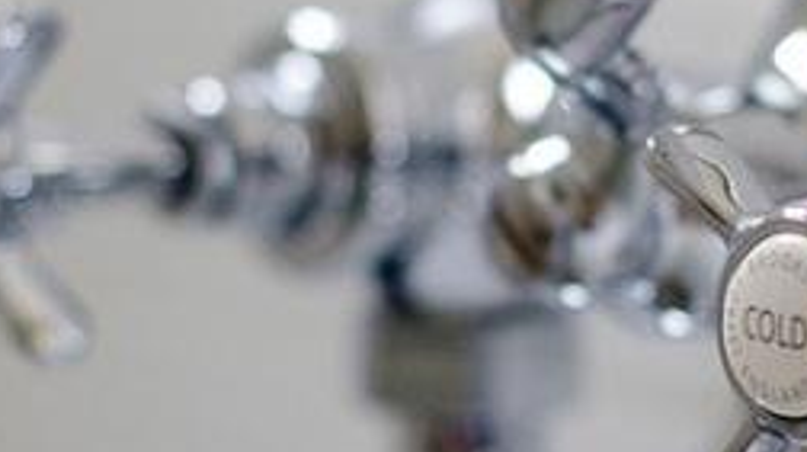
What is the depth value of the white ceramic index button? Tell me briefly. Depth: 59.6 cm.
